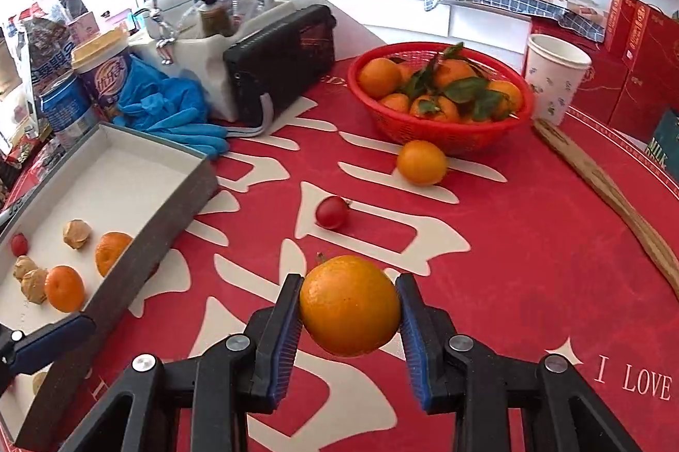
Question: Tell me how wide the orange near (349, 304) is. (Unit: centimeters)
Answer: 3.2 cm.

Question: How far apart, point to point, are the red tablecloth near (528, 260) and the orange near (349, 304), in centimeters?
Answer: 15.4 cm.

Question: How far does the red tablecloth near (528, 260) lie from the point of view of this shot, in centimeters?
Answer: 18.9 cm.

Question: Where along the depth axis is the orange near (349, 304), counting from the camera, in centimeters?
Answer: 9.2 cm.

